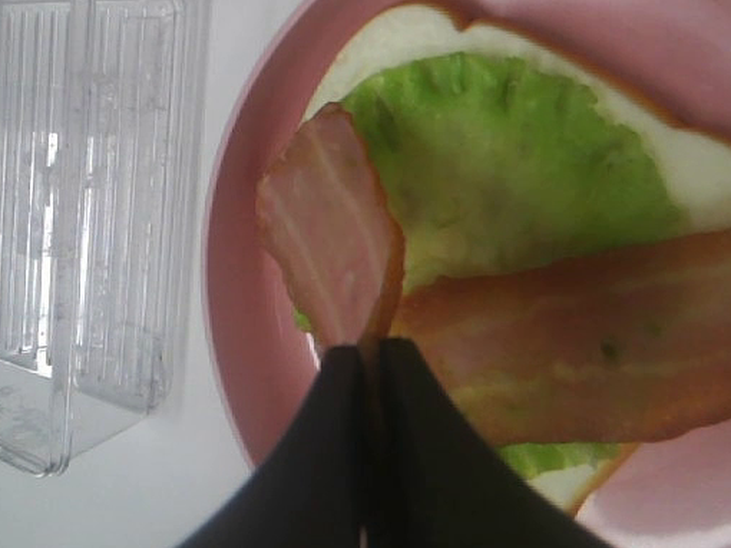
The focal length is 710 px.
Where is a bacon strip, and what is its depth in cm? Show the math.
Location: (648, 342)
Edge pixels: (600, 254), (635, 440)
Span in the image = √((635 - 600)² + (440 - 254)²) = 189 px
Physical span ≈ 4.3 cm
Depth = focal length × physical span / span in the image = 710 × 4.3 / 189 = 16.2 cm
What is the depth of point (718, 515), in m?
0.183
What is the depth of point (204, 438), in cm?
28.2
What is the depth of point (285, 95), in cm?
22.7
